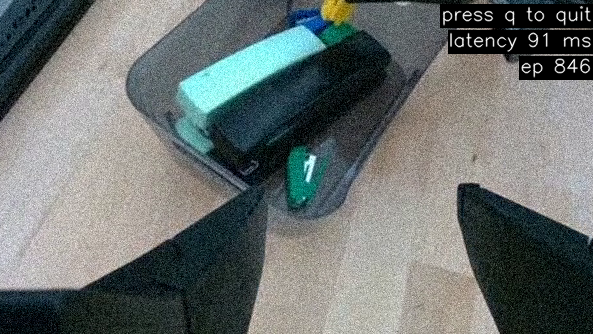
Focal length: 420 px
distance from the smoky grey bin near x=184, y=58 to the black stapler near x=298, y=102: 0.07 m
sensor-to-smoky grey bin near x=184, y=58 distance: 0.26 m
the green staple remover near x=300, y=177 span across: 0.02 m
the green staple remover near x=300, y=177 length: 0.04 m
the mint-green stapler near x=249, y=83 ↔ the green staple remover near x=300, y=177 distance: 0.07 m
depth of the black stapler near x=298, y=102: 0.26 m
